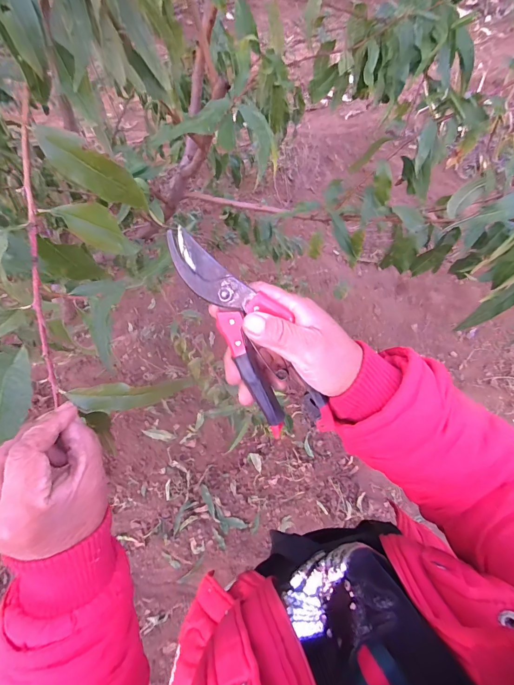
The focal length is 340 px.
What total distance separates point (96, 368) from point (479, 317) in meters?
1.512

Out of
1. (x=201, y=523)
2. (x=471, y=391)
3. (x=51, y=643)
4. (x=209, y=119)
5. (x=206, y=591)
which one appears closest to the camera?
(x=51, y=643)

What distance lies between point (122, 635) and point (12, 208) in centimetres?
50.3

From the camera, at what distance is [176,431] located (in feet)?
4.334

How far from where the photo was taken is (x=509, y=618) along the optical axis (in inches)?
7.23

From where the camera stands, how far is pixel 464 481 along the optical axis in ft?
0.898

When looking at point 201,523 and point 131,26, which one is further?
point 201,523

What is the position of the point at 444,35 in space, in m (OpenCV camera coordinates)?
(0.255, -0.419, 0.463)

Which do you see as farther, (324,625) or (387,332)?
(387,332)

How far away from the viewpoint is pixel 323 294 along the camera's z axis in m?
1.641

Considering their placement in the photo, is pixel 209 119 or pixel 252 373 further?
pixel 209 119

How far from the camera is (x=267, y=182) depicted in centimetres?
206.1

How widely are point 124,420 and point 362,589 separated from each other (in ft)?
4.167

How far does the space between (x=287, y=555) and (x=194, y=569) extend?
36.67 inches

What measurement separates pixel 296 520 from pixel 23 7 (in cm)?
134.4

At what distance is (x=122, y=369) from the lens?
1.506 metres

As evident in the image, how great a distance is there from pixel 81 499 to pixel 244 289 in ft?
0.604

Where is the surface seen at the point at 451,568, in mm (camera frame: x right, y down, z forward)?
(153, 177, 267)

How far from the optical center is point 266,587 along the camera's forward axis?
31.4 cm

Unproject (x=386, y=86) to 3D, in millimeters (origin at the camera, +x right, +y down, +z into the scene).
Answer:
(191, -377, 500)

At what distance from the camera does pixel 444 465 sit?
27.5 cm

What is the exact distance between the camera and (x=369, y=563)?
255 mm

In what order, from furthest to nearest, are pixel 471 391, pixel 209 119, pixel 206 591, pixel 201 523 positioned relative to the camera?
1. pixel 471 391
2. pixel 201 523
3. pixel 206 591
4. pixel 209 119
